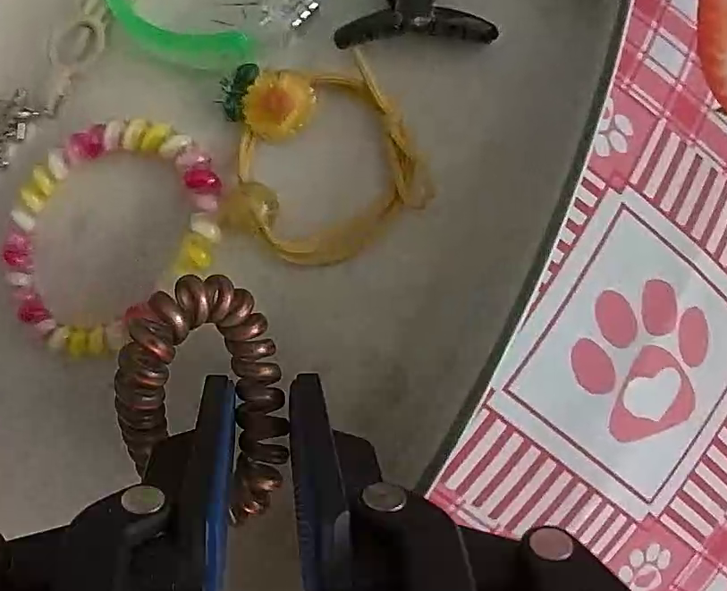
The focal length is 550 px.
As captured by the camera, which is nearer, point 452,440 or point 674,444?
point 452,440

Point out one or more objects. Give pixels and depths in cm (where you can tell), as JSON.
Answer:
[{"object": "brown spiral hair tie", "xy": [183, 352]}, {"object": "tablecloth", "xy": [720, 272], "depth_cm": 14.3}]

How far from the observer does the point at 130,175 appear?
0.142 m

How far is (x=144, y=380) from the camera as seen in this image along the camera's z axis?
10.5 cm

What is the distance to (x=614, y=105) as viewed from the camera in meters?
0.144

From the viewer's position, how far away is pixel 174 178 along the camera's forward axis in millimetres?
142

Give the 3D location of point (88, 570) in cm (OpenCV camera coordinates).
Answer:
(-3.4, 3.7, 6.0)

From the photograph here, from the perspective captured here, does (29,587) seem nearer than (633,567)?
Yes

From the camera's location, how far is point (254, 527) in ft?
0.470

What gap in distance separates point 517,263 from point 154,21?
0.409 feet

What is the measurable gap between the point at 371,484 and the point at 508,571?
0.028m

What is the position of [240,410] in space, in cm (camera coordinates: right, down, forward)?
(-2.7, 2.6, 11.8)

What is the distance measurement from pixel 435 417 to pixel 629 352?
0.063 m

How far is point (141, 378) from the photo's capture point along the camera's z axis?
105mm

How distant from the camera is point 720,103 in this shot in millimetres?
143

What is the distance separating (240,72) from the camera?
13.4cm

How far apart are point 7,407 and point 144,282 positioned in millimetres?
65
